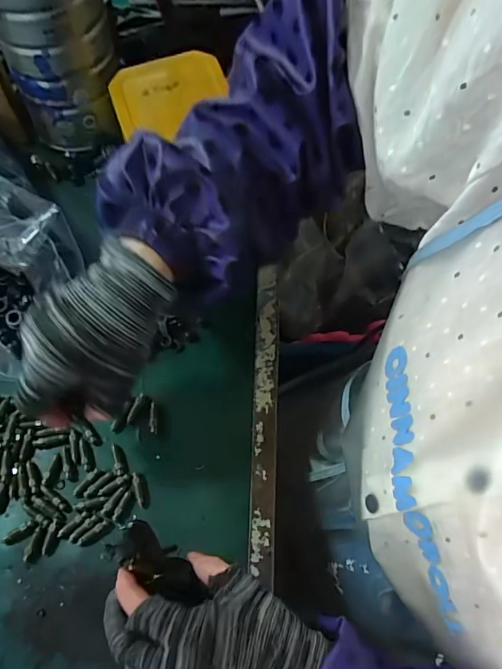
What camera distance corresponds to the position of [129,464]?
335 millimetres

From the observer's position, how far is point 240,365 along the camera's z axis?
15.21 inches

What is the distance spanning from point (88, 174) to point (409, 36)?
1.077 ft

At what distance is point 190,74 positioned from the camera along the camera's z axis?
0.468 meters

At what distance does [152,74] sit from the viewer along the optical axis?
47.0cm

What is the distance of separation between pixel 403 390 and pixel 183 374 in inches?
7.39

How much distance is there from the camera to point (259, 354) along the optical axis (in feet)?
1.292

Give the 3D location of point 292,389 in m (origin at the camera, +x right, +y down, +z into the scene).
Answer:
(0.049, 0.079, 0.536)

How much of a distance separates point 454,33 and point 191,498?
0.303 meters

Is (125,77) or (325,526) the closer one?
(325,526)

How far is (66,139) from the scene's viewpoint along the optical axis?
0.498 meters

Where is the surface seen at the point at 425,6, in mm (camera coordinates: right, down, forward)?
(77, -136, 262)

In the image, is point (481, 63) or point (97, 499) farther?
point (97, 499)

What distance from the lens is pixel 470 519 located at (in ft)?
0.665

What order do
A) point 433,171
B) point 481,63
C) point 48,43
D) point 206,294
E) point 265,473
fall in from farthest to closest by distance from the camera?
1. point 48,43
2. point 265,473
3. point 206,294
4. point 433,171
5. point 481,63

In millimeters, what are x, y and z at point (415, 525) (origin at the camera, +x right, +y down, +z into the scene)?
(96, 114, 237)

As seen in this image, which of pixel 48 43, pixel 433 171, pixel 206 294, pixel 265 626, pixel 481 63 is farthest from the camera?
pixel 48 43

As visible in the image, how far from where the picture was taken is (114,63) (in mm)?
480

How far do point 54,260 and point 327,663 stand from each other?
13.99 inches

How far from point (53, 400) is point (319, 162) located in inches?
8.75

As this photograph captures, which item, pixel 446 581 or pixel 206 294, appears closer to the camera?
pixel 446 581

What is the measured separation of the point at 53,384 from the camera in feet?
0.821

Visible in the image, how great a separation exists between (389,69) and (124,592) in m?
0.310
